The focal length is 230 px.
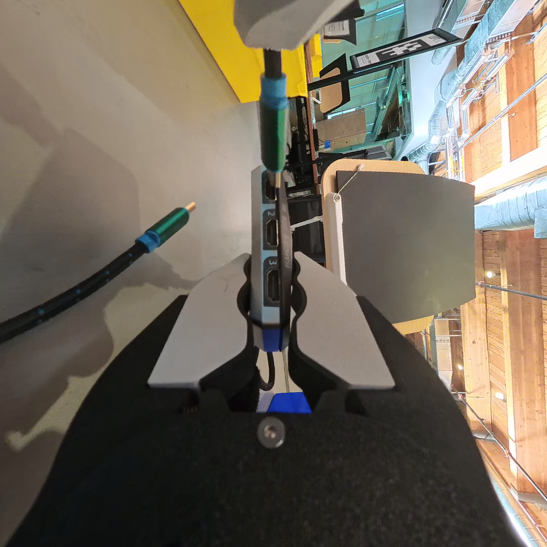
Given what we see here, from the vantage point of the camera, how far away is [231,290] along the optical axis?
96 millimetres

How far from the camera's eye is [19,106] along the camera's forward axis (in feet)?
0.323

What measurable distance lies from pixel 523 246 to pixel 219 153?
15.043ft

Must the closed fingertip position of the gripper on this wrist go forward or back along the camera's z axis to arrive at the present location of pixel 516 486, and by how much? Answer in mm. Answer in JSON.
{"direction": "forward", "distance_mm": 3291}

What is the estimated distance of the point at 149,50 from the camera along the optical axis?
0.176 meters

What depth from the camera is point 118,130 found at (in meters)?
0.145

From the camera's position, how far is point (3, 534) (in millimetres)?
84

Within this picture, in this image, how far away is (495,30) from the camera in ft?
9.105

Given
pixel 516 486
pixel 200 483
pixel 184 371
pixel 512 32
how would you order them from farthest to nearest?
pixel 516 486 → pixel 512 32 → pixel 184 371 → pixel 200 483

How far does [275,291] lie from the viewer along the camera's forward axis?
9.8 centimetres

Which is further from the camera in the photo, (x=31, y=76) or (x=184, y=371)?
(x=31, y=76)

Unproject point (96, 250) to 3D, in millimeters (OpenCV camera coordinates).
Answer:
(-97, -13, 125)

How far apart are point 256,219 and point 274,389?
37.8 cm

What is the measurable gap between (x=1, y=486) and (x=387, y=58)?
119.5 cm

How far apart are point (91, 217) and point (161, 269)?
5.6cm

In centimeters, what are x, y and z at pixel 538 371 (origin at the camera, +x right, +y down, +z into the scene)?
(375.9, 139.6, 325.5)

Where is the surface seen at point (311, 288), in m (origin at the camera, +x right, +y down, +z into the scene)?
(0.016, 0.006, 0.098)

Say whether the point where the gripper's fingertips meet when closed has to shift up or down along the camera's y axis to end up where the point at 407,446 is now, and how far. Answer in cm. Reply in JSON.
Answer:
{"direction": "down", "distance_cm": 4.6}

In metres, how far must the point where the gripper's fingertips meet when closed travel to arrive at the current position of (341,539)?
0.119

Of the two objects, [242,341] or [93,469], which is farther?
[242,341]

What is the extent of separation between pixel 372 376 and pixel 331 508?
0.033m

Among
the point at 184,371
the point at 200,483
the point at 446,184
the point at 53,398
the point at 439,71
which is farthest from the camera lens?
the point at 439,71

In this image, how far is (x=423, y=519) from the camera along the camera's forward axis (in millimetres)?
39

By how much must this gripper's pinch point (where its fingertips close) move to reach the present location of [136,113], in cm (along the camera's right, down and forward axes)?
(-9.5, -10.1, 1.6)

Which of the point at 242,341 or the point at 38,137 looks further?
the point at 38,137

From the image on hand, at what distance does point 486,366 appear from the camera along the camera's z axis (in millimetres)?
4448
